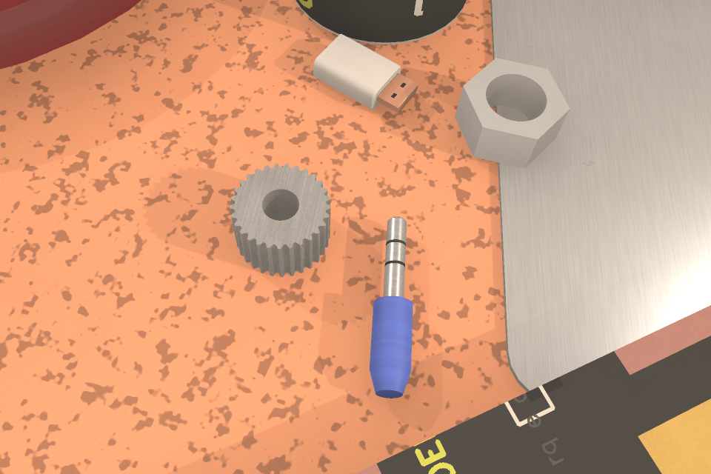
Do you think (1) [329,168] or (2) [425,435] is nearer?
(2) [425,435]

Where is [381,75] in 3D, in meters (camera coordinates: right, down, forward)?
(0.009, -0.058, 0.254)

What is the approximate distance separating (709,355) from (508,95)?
0.112m

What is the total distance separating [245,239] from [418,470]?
84 millimetres

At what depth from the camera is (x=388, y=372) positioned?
0.199m

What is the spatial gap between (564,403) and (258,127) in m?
0.140

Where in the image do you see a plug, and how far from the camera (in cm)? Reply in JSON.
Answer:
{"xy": [364, 75], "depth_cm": 25.4}

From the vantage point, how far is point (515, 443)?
0.589 feet

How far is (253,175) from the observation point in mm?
220

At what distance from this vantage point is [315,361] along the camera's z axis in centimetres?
21.1

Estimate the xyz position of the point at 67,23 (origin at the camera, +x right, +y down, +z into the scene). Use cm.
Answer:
(-10.2, -7.6, 25.0)

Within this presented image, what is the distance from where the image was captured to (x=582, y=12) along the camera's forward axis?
0.941ft

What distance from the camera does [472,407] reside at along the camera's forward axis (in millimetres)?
207

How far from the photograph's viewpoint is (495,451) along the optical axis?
17.8 cm

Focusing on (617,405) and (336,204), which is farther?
(336,204)

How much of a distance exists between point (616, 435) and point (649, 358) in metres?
0.025

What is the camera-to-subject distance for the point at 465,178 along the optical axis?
24.6cm

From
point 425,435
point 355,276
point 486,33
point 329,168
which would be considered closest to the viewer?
point 425,435
